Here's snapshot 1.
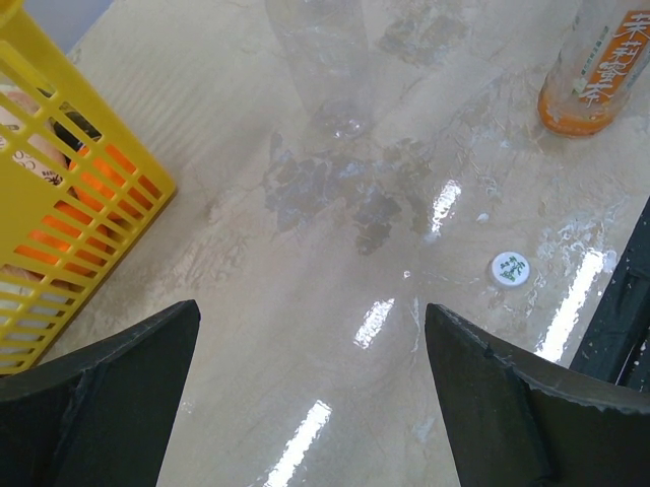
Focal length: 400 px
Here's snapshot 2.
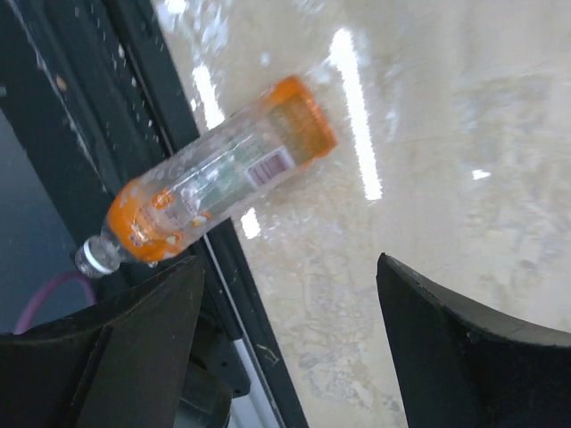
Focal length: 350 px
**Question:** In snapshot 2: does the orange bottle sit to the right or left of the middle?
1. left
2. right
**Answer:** 1

